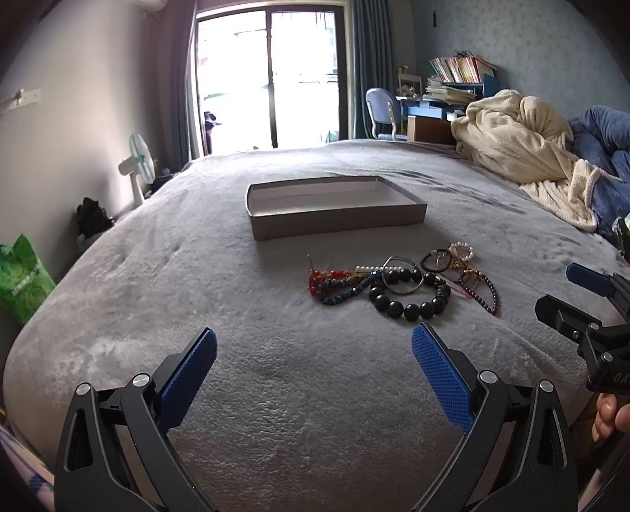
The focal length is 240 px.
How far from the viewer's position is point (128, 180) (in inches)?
58.13

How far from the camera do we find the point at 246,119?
2576 millimetres

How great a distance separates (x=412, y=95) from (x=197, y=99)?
87.01 inches

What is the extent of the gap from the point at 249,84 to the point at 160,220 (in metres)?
2.794

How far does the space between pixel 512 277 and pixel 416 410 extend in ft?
0.836

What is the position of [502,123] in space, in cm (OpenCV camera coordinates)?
(87.6, -64.1, 74.3)

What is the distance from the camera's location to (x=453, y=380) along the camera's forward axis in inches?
2.62

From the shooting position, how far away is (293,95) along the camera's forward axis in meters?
2.321

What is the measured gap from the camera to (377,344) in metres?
0.169

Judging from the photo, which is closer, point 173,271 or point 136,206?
point 173,271

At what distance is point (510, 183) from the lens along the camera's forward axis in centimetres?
79.0

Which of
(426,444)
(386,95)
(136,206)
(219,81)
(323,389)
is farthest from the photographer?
(219,81)

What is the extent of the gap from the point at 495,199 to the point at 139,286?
0.858 meters

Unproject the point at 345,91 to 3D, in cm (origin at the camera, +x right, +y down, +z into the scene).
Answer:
(33.1, -187.0, 221.4)

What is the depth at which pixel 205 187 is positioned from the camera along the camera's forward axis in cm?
61.1

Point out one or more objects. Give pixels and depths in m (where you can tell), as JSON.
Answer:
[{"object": "green bag", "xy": [19, 280]}, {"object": "empty shallow grey box", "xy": [335, 225], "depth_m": 0.356}, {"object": "bed", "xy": [236, 314], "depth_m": 0.208}, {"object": "black bead bracelet", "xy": [409, 301]}, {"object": "fan", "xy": [137, 165], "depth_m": 1.318}, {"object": "dark purple bead bracelet", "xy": [486, 289]}]

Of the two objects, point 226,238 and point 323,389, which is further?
point 226,238

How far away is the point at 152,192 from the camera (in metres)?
1.834
